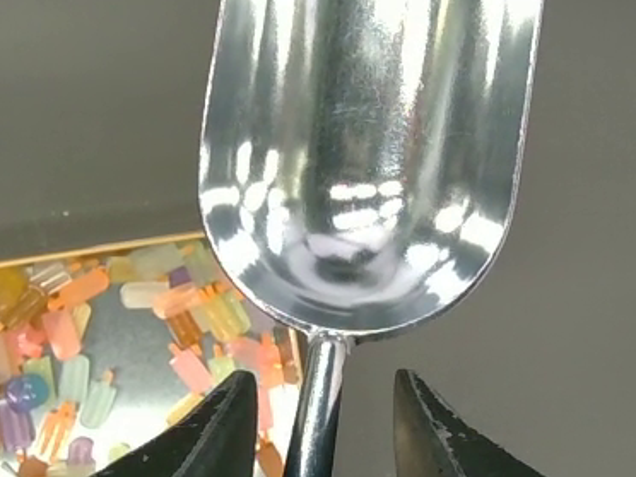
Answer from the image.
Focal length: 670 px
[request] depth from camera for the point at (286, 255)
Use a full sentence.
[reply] The z-distance from the camera to the point at (286, 255) is 124 millimeters.
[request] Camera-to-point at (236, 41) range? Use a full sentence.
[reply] In camera coordinates, the point at (236, 41) has a depth of 127 millimeters.
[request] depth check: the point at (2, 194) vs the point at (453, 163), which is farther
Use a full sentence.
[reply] Ranking the point at (2, 194) and the point at (453, 163) by depth, the farther comes out as the point at (2, 194).
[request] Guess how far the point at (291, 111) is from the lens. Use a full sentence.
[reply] The distance between the lens and the point at (291, 111) is 128 millimeters.
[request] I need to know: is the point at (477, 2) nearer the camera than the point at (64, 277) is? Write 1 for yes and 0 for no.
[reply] 1
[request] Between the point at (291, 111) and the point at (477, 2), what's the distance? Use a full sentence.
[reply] From the point at (291, 111) to the point at (477, 2) it is 41 millimeters.
